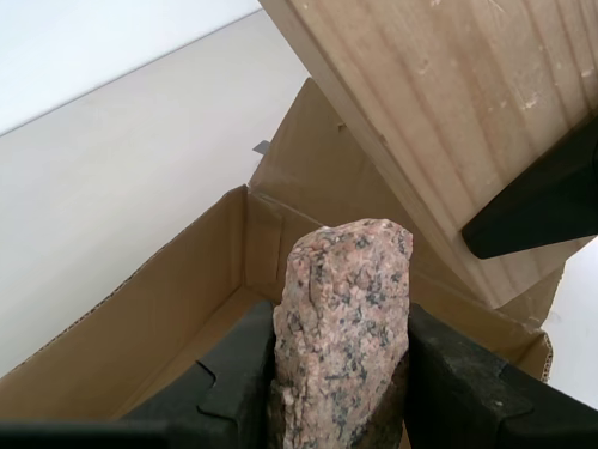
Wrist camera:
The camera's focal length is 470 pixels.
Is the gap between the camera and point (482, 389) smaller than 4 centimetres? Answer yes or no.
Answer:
No.
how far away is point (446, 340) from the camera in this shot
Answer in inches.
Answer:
3.3 inches or so.
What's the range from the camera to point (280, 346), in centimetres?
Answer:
Approximately 8.2 centimetres.
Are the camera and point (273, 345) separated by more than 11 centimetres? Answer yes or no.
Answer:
No.
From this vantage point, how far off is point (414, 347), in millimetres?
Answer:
It's roughly 85 millimetres from the lens.
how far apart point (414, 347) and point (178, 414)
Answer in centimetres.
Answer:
Estimated: 4.6 centimetres.
